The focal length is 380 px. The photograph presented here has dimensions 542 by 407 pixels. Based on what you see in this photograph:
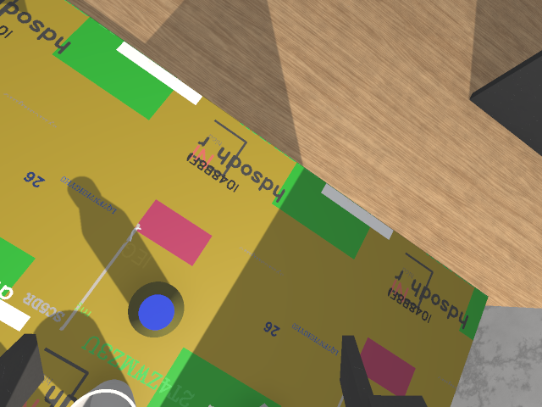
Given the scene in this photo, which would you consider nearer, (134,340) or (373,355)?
(134,340)

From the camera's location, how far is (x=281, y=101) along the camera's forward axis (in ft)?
4.829

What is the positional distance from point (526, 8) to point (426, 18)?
67.7 cm

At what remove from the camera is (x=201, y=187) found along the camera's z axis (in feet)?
1.778

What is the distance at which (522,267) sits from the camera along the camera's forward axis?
1.636 m

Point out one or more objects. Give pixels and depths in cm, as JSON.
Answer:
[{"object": "bottle", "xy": [156, 309], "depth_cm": 33.2}]

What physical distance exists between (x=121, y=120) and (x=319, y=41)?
1.263m

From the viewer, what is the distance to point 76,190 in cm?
49.4

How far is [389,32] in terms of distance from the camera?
5.584 feet

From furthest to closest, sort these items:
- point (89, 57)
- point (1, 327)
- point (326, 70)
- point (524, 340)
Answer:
point (326, 70), point (524, 340), point (89, 57), point (1, 327)

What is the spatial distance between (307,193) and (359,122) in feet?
3.486

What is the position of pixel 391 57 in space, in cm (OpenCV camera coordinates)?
(53.3, -64.5, 167.6)

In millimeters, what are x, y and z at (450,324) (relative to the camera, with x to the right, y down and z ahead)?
(288, 194, 610)

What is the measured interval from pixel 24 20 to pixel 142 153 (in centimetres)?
24.0

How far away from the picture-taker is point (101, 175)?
50.6cm

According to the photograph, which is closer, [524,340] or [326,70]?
[524,340]

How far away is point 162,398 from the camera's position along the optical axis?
472 millimetres

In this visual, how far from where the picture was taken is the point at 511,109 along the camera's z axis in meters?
1.680
